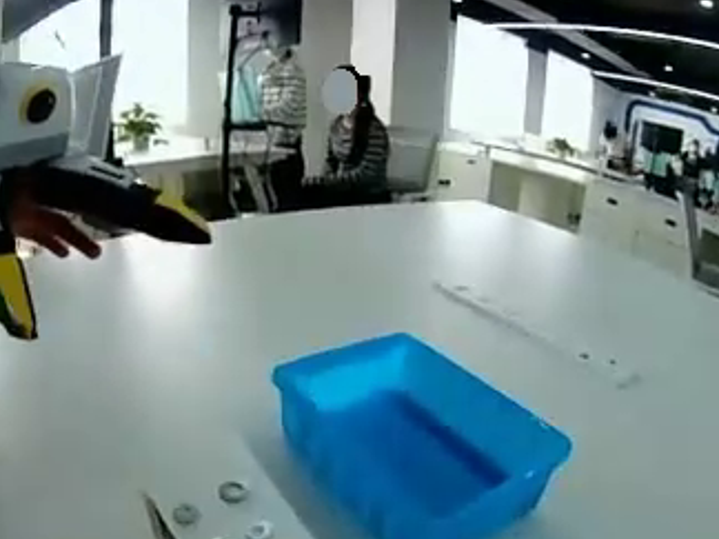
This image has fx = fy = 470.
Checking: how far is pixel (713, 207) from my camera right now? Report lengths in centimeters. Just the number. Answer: 385.0
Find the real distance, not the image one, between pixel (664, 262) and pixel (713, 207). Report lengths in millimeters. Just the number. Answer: 2737
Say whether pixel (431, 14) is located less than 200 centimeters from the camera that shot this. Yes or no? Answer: No
